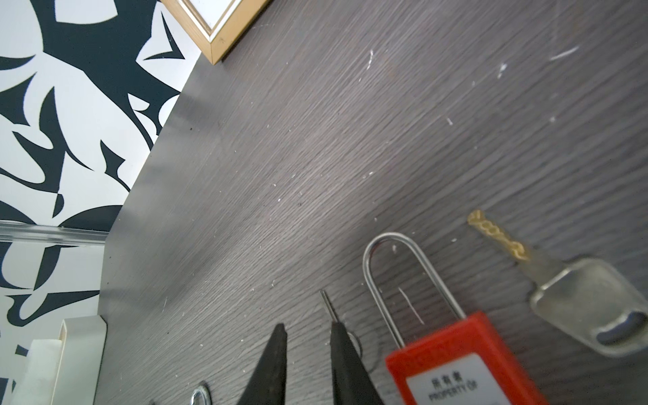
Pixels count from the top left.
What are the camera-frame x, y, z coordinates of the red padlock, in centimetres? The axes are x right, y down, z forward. (4.9, 5.0, 7.4)
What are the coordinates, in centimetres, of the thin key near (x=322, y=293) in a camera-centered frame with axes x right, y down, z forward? (0.8, 5.0, 13.8)
